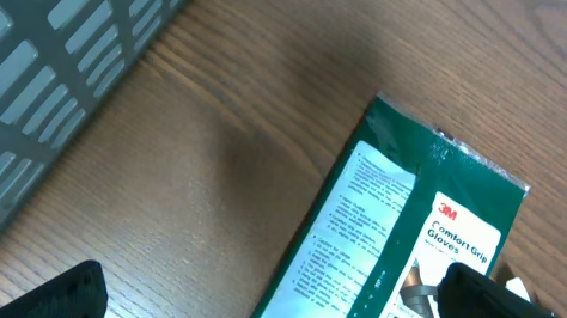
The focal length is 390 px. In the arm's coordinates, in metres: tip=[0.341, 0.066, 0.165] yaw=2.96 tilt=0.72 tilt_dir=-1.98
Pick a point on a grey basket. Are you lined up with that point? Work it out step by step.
Grey basket: at (30, 10)
Going straight down, the gripper lands at: (218, 258)
Offset right in the image ≈ -0.071 m
Offset up in the image ≈ 0.078 m
Image right, in the arm's axes = (cos(yaw), sin(yaw)) = (cos(2.96), sin(2.96)) = (-0.984, 0.181)
Image up, in the arm's axes = (-sin(yaw), cos(yaw)) = (-0.181, -0.984)
Move = offset right × image right + offset up × image up = -0.071 × (-0.984, 0.181) + 0.078 × (-0.181, -0.984) = (0.056, -0.090) m
Target = tip + move = (0.341, 0.066) + (0.056, -0.090) = (0.397, -0.024) m
Length of the move = √(0.056² + (-0.090)²) = 0.106 m
Lined up (within 0.02 m)? 0.106 ≥ 0.02, so no
